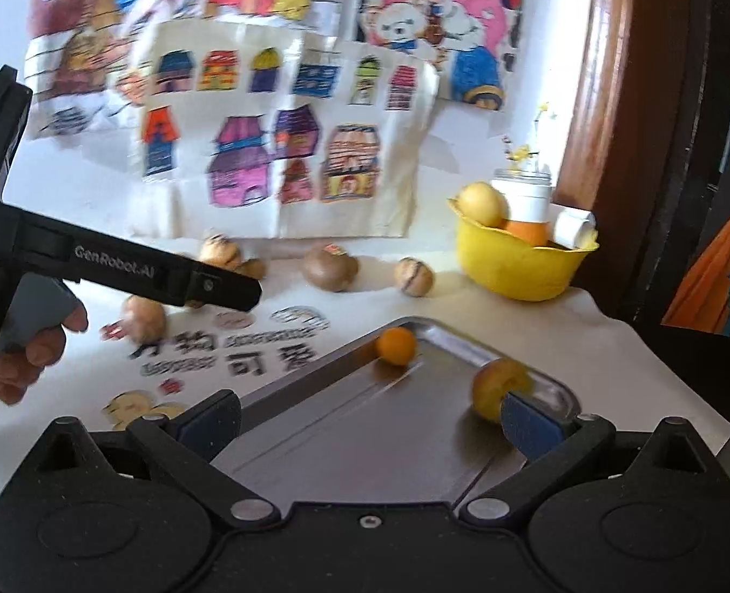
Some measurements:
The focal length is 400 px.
Need to know if the metal tray at column 345, row 421 is further from the camera than the striped melon-like fruit at column 413, row 275.
Answer:
No.
The yellow-brown pear at column 493, row 387 is how far from the camera in inches? Number only.
Answer:
11.2
Does the sticker at column 336, row 249 lie beyond 25 inches of the camera?
Answer:
No.
Depth ordering question: the yellow bowl at column 520, row 264 in front of pixel column 494, row 476 relative to the camera?
Answer:
No.
depth of pixel column 123, row 147
(Unit: inches) Number only.
Answer:
14.8
Pixel column 634, row 403 or pixel column 450, row 299: which one is farther away from the camera?
Answer:
pixel column 450, row 299
Distance of pixel column 223, row 234 from the lens in inches? Number only.
Answer:
18.3
Pick the farther one: pixel column 528, row 390 or pixel column 317, row 294.
Answer:
pixel column 317, row 294
